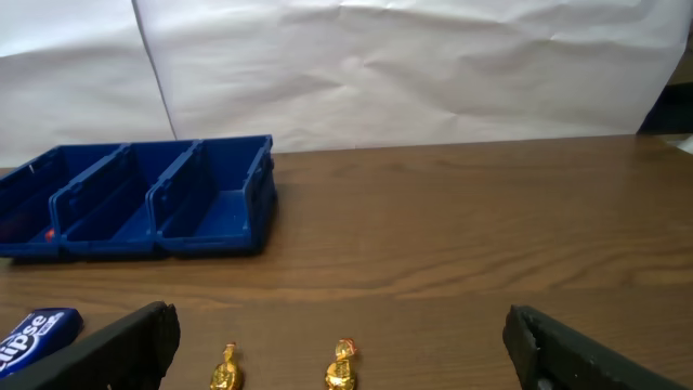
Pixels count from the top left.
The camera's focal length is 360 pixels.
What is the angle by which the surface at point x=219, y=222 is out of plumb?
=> 89°.
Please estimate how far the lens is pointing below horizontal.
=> 30°.
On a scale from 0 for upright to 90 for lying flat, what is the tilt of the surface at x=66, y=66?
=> 2°.
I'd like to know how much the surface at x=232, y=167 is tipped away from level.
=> 87°.
